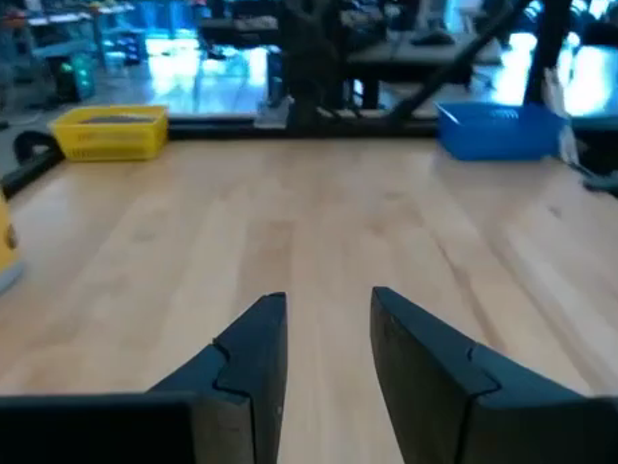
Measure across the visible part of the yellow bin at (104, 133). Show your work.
Real size ≈ 15.6 cm
Edges: (54, 133), (167, 133)
Size in pixels = 167 − 54 = 113 px
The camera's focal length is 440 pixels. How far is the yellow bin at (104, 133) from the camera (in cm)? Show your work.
Depth = focal length × real size / size in pixels = 440 × 15.6 / 113 = 60.7 cm
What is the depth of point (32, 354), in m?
0.300
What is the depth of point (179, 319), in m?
0.328
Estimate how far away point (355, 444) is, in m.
0.235
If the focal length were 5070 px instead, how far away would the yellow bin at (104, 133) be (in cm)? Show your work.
Depth = focal length × real size / size in pixels = 5070 × 15.6 / 113 = 699.9 cm
